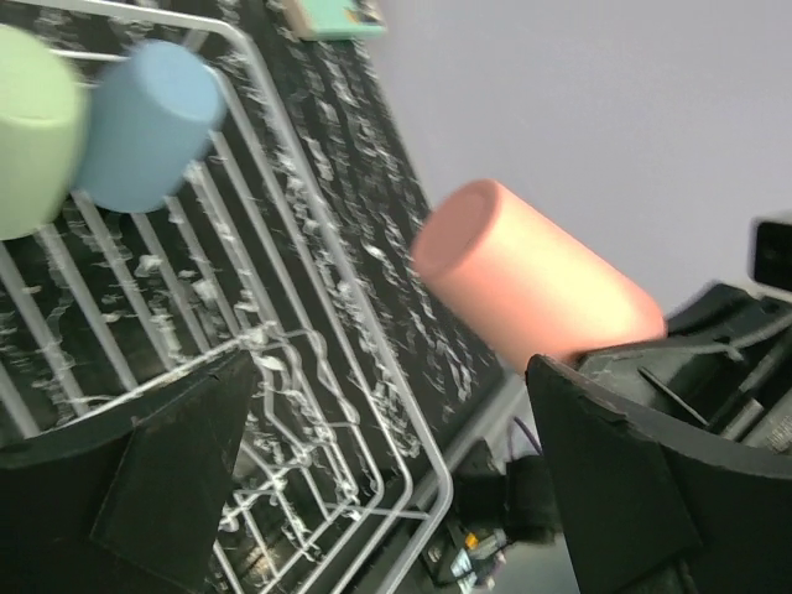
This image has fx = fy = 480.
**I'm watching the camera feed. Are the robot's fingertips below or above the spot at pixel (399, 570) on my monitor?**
Above

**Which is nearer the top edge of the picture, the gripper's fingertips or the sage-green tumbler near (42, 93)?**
The sage-green tumbler near (42, 93)

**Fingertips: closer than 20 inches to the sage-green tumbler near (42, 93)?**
Yes

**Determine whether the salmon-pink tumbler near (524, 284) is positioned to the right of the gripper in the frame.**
Yes

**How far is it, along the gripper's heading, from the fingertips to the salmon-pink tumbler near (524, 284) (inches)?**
Approximately 2.9 inches

